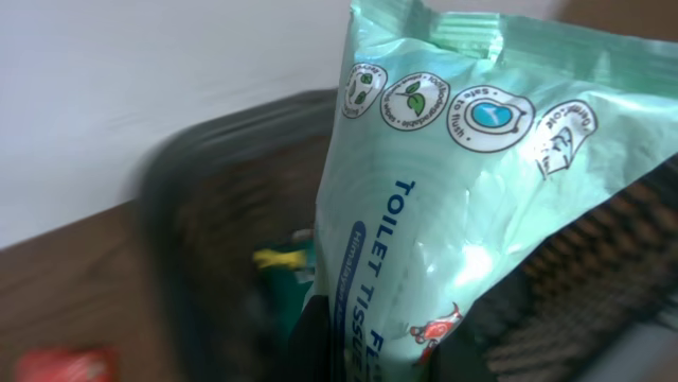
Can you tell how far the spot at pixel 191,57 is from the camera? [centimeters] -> 44.2 centimeters
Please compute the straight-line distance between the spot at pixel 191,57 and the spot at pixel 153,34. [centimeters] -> 5.3 centimeters
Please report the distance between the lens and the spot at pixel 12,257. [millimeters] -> 484 millimeters
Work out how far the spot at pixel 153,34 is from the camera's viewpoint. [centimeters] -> 39.6 centimeters
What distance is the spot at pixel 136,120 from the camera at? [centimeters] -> 45.4 centimeters
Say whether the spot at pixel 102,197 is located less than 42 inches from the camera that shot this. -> yes
